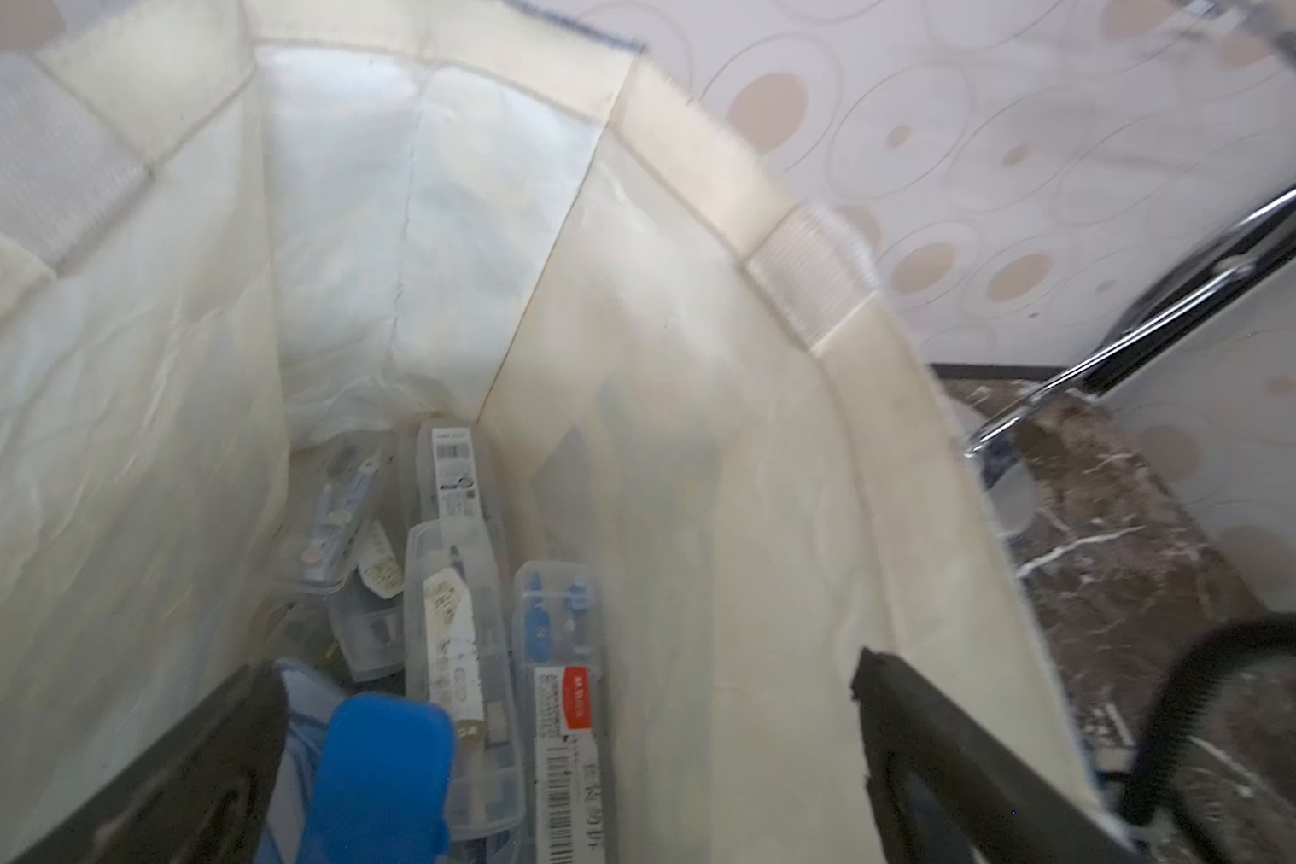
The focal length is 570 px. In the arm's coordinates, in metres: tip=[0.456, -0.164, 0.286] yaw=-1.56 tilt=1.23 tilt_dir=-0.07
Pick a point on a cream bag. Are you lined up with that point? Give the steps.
Cream bag: at (334, 200)
Going straight down, the gripper lands at: (471, 832)
Error right in the picture ≈ -0.090 m
Error up in the picture ≈ 0.185 m
Picture right, in the arm's axes = (cos(yaw), sin(yaw)) = (cos(-1.56), sin(-1.56)) = (0.011, -1.000)
Picture up, in the arm's axes = (-sin(yaw), cos(yaw)) = (1.000, 0.011)
Move = error right × picture right + error up × picture up = -0.090 × (0.011, -1.000) + 0.185 × (1.000, 0.011) = (0.184, 0.092) m
Goal = tip + move = (0.456, -0.164) + (0.184, 0.092) = (0.640, -0.072) m
Length of the move = √(0.184² + 0.092²) = 0.206 m
Lined up (within 0.02 m)? 0.206 ≥ 0.02, so no
